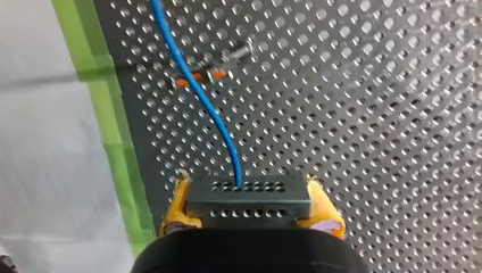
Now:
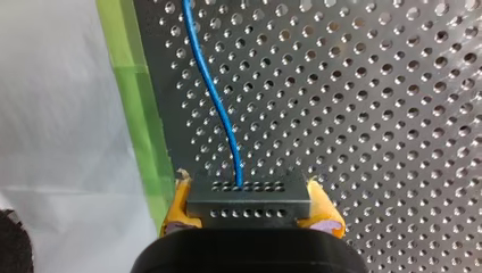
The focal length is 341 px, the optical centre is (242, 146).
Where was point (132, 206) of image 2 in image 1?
[118, 252]
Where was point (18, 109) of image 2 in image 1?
[18, 172]
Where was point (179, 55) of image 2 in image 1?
[157, 135]
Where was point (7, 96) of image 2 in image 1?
[9, 161]
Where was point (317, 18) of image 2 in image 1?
[262, 114]
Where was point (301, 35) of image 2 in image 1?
[251, 125]
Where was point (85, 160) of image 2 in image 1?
[77, 215]
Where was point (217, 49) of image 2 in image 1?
[188, 132]
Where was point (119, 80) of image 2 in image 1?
[109, 153]
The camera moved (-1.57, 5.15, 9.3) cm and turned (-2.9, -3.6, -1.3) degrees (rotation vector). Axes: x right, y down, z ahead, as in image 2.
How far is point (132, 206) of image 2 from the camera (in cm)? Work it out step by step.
Same point in image 1: (118, 252)
Lens distortion: small
With the camera's turn undone = (118, 252) rotated by (2.9, 3.6, 1.3) degrees = (141, 229)
Shift in y = 229 - 206 = 23 px
Pixels from centre = 229 - 146 = 83 px
Depth = (focal length × move down - pixels from centre × move ahead) / shift = (341 × 5.15 - 83 × 9.3) / 23 = (1756.15 - 771.9) / 23 = 984.25 / 23 = 42.8 cm
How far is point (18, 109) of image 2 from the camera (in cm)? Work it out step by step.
Same point in image 1: (18, 172)
Lens distortion: small
With the camera's turn undone = (18, 172) rotated by (2.9, 3.6, 1.3) degrees = (48, 149)
Shift in y = 149 - 109 = 40 px
Pixels from centre = 149 - 146 = 3 px
Depth = (focal length × move down - pixels from centre × move ahead) / shift = (341 × 5.15 - 3 × 9.3) / 40 = (1756.15 - 27.9) / 40 = 1728.25 / 40 = 43.2 cm
